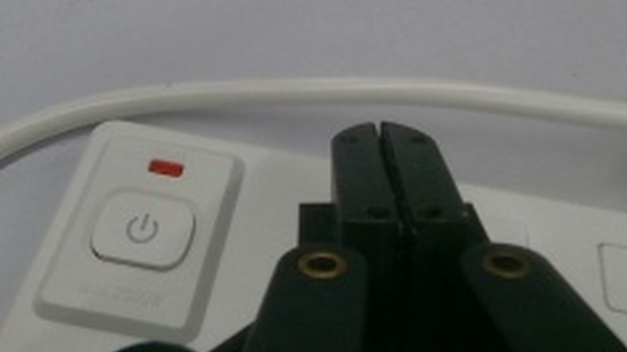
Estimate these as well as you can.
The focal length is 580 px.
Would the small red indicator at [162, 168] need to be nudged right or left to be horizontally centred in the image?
right
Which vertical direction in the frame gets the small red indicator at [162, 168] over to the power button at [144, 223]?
down
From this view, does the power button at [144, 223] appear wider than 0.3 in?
yes
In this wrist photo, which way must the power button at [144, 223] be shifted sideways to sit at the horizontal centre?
right
